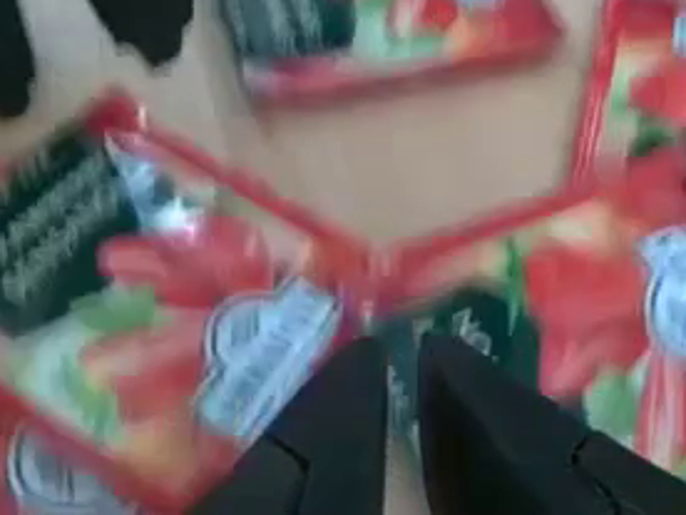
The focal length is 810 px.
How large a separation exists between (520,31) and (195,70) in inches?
2.99

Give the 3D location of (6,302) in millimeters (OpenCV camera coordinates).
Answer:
(-59, 8, 140)

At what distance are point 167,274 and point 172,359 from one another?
1.7cm

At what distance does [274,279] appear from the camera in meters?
0.15

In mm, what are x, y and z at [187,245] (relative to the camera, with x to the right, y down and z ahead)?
(-29, -2, 150)

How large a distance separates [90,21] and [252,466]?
0.15 metres

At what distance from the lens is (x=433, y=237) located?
15.4 cm

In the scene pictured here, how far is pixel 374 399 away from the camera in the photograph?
0.278 feet

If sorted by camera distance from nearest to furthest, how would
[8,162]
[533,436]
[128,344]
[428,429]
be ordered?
[533,436] → [428,429] → [128,344] → [8,162]

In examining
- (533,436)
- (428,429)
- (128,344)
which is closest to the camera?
(533,436)

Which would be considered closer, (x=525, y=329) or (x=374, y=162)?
(x=525, y=329)

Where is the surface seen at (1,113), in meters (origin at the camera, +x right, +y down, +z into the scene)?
(-0.074, -0.031, 0.170)

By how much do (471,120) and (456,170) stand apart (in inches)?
0.58

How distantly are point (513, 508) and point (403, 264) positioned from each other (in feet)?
0.27

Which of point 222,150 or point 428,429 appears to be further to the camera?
point 222,150

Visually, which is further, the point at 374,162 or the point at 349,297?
the point at 374,162

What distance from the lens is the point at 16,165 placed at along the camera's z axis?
15.8 centimetres

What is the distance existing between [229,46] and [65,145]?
0.156ft

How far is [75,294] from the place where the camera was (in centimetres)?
14.1

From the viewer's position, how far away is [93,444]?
0.417ft

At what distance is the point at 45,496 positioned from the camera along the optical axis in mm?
122

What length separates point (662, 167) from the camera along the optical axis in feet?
0.53

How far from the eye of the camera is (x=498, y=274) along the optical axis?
5.85 inches
